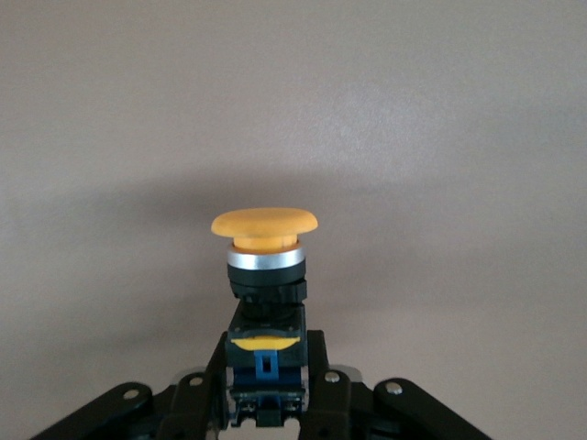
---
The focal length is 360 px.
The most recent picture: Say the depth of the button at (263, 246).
13.2 cm
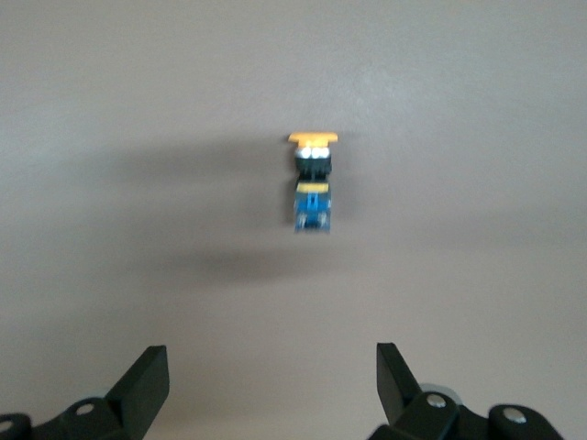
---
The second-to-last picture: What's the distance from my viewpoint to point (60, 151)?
19.7 cm
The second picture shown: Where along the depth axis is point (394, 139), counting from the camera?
30.6 cm
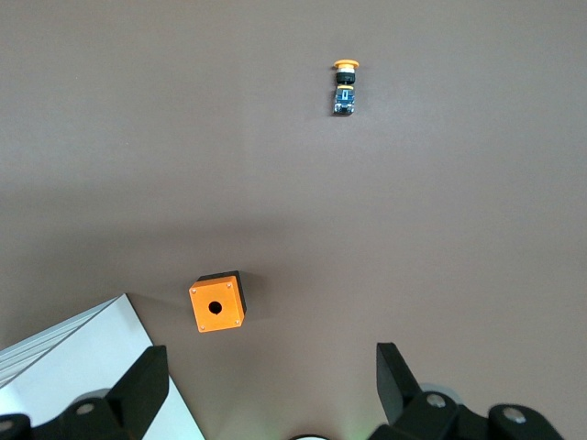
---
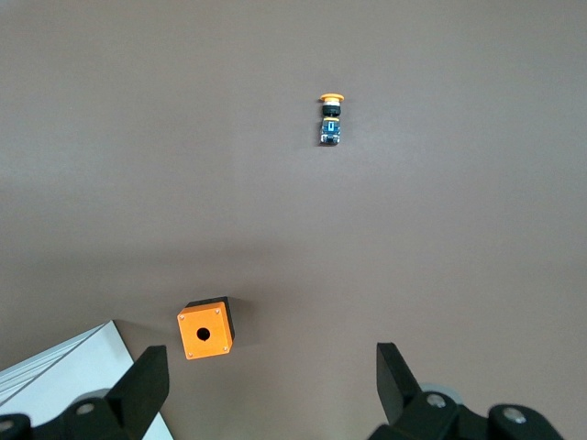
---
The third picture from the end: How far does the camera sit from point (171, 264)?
33.2 cm
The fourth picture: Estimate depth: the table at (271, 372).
65.0 cm
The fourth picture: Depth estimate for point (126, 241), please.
62.4 cm
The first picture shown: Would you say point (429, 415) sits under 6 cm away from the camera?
no
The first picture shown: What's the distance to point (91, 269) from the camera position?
20.6 cm
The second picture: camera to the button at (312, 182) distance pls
28.7 cm
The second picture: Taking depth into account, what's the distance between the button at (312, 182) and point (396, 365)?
18.1 cm
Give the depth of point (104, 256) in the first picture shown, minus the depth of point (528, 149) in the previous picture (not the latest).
-37.9 cm
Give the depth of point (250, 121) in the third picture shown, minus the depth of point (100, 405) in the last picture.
48.1 cm
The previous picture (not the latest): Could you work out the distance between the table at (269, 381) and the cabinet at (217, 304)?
20.0 cm
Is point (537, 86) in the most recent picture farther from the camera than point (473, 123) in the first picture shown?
yes
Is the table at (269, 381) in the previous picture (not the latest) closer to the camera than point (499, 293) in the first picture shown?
no
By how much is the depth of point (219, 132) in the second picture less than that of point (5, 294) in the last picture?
33.0 cm
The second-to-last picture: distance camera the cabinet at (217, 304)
58.5 cm
